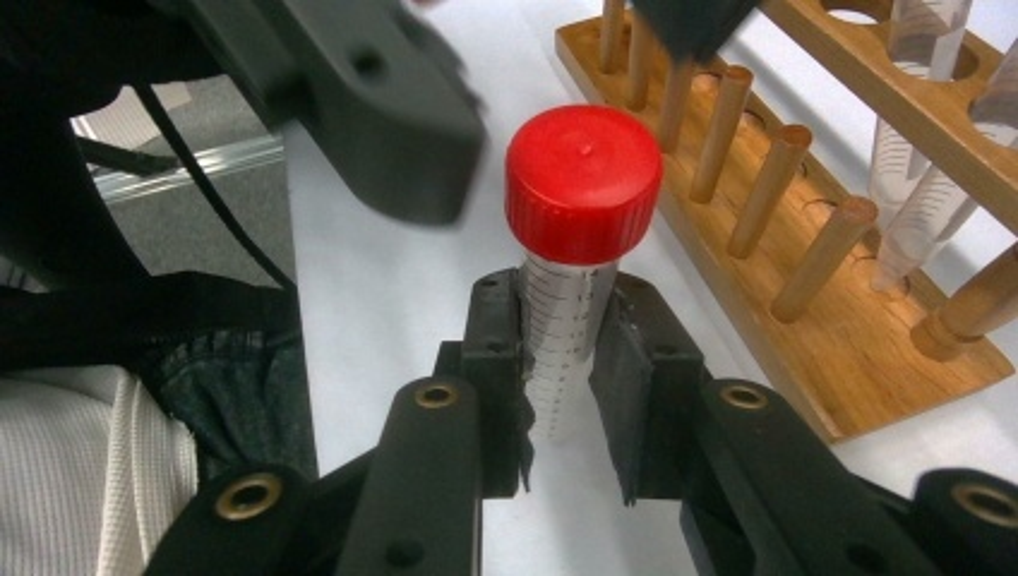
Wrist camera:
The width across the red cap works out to 0.016 m.
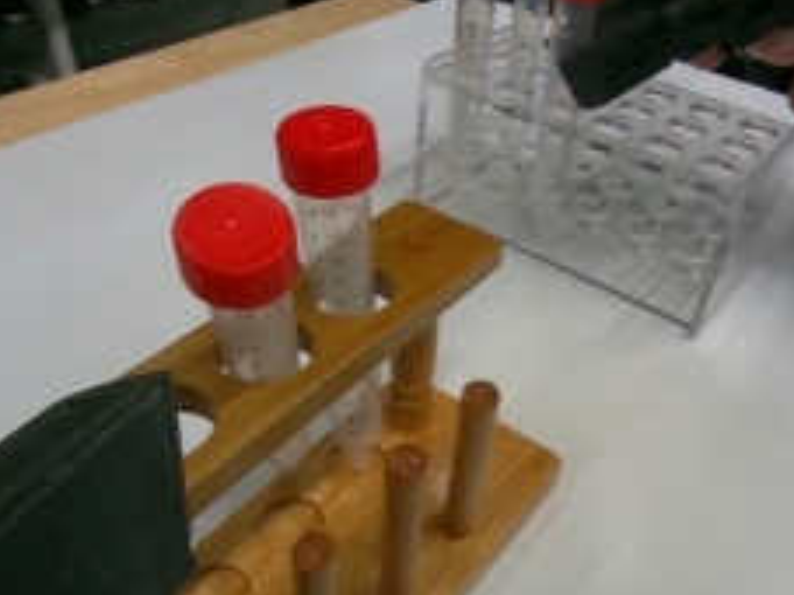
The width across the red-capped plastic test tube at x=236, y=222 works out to 0.018 m.
